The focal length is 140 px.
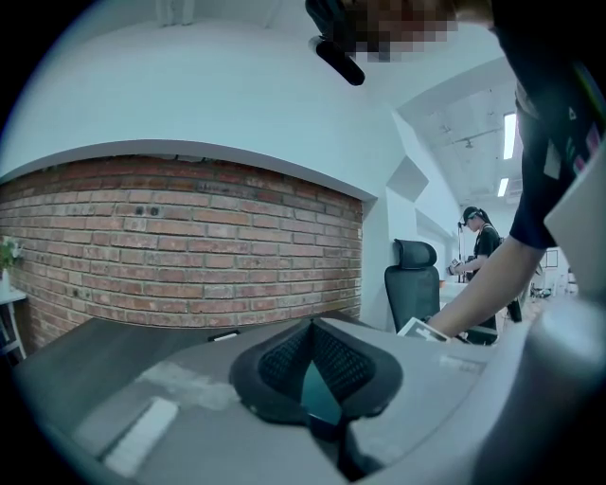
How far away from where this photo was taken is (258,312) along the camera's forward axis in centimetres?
55.6

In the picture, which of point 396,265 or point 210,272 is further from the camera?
point 396,265

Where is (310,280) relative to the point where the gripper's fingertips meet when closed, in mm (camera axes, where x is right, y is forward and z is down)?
(16, 570, 119)

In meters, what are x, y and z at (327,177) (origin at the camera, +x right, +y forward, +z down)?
(0.100, 0.611, -0.309)

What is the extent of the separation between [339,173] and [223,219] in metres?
0.55

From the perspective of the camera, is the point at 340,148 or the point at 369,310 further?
the point at 369,310

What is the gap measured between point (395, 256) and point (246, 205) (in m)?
0.79

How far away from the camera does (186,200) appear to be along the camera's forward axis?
442 millimetres

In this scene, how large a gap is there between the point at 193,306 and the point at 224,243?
27.4 centimetres

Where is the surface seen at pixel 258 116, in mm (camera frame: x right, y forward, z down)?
(-186, 446, -523)

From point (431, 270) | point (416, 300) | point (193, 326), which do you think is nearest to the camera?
point (193, 326)

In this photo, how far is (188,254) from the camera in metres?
0.45

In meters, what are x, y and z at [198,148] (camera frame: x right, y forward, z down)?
(-0.378, 0.379, -0.345)

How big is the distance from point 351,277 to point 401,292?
0.29 meters

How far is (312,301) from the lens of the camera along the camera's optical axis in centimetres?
68.1

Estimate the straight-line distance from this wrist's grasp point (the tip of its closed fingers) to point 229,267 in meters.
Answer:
0.51

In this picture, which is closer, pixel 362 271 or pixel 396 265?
pixel 396 265

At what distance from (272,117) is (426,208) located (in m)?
1.49

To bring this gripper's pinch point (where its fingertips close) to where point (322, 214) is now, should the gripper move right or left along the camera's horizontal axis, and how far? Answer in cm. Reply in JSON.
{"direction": "right", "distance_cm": 8.2}

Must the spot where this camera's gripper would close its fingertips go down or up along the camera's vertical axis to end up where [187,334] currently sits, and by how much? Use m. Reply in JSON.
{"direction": "down", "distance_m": 0.264}

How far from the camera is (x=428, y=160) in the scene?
5.026 feet

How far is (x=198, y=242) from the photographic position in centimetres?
46.4

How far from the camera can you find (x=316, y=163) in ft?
1.86

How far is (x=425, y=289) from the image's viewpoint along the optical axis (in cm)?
64.6

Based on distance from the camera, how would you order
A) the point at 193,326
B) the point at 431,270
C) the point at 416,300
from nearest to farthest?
the point at 193,326, the point at 416,300, the point at 431,270

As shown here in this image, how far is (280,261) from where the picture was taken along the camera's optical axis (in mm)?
617

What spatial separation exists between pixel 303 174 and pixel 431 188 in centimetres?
173.7
